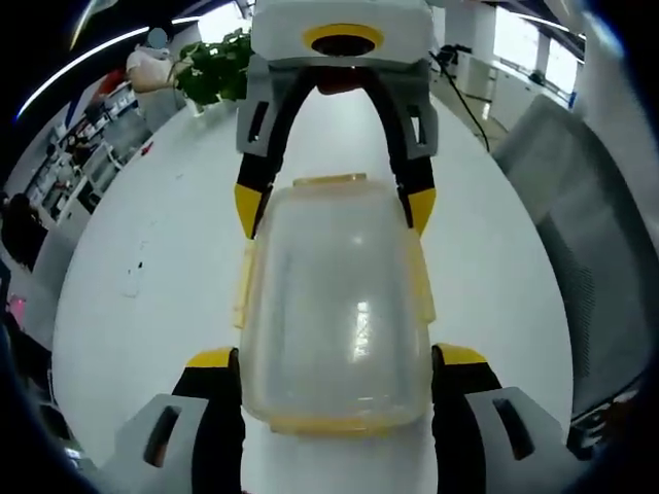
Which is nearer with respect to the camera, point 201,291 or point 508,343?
point 508,343

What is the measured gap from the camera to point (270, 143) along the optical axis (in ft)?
0.383

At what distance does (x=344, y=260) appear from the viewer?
0.181 metres

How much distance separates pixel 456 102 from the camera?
217.3cm

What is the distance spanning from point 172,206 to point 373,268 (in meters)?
0.356

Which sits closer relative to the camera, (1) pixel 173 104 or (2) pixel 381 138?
(2) pixel 381 138

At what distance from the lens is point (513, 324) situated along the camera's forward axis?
15.5 centimetres

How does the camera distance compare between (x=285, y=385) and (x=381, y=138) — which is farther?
(x=381, y=138)

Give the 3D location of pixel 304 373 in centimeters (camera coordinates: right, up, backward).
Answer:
(-2.2, -8.8, -13.5)

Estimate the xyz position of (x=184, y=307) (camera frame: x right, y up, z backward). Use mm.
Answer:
(-172, -68, -201)

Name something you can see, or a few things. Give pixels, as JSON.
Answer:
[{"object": "clear plastic food container", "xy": [335, 298]}, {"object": "green plant", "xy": [211, 67]}, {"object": "round white table", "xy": [134, 309]}]

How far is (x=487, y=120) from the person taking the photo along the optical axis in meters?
1.924

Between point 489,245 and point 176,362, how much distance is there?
1.224 feet

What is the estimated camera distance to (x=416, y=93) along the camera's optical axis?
0.312 ft

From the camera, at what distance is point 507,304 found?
167 millimetres

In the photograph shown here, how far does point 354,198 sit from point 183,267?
8.90 inches

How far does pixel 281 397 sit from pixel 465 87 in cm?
391.1

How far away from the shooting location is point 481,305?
172mm
